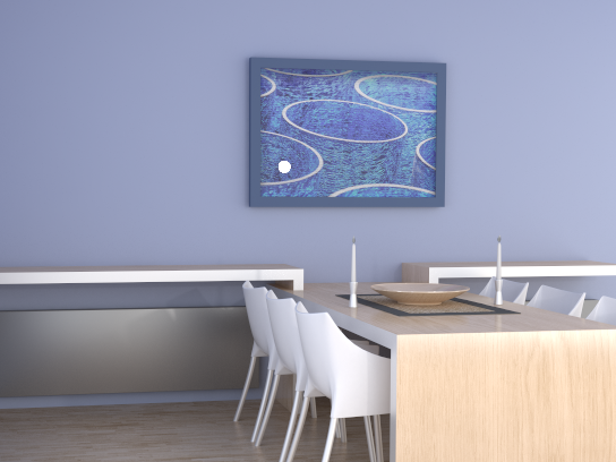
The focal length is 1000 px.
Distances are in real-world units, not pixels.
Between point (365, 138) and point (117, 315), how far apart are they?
187 cm

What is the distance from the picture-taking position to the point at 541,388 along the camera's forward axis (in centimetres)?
411

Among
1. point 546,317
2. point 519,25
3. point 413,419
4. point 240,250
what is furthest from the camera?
point 519,25

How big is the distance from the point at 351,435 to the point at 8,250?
2.26 m

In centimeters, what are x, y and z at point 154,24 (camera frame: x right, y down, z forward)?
(-92, -123, 597)

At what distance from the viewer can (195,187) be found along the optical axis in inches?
239

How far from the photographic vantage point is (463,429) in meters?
4.03

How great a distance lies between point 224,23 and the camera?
19.9 feet

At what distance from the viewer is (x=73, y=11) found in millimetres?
5844

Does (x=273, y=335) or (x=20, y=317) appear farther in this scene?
(x=20, y=317)

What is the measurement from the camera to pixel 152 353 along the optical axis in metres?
5.95

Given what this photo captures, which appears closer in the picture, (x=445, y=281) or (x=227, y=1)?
(x=227, y=1)

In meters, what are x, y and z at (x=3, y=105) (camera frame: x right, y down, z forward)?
(-1.77, -0.73, 5.76)

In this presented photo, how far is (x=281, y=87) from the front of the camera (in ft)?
20.1

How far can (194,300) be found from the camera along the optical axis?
609cm

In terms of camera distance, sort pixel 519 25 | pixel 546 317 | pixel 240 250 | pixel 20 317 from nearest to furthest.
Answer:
pixel 546 317, pixel 20 317, pixel 240 250, pixel 519 25

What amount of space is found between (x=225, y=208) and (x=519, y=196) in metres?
1.93

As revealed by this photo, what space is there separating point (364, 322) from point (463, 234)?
7.69 feet

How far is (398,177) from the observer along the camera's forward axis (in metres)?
6.33

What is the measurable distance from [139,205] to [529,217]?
8.31 ft

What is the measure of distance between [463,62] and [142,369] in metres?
2.79

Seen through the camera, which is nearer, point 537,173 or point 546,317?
point 546,317

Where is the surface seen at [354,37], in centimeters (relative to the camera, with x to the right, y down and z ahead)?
(29, -120, 629)
